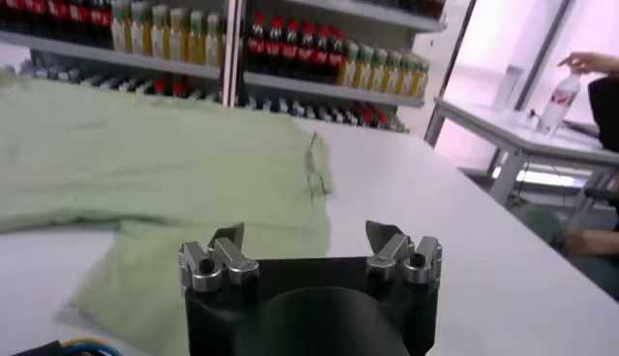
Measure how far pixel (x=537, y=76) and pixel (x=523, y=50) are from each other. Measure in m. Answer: 0.22
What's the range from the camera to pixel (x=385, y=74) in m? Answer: 1.18
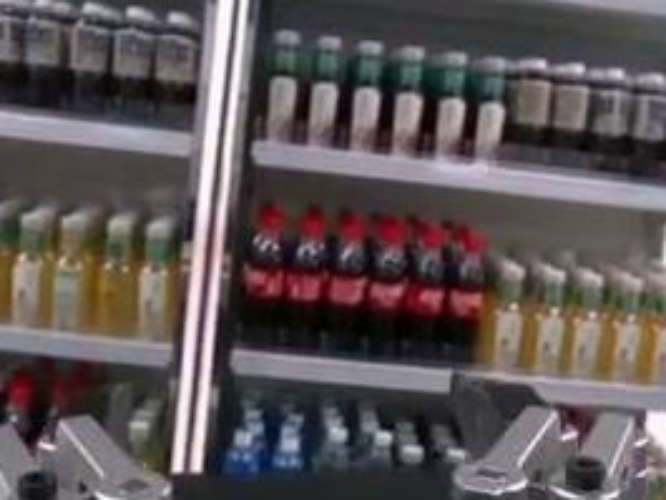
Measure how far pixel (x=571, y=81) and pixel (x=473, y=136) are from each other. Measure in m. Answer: 0.20
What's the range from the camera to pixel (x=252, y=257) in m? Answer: 1.43
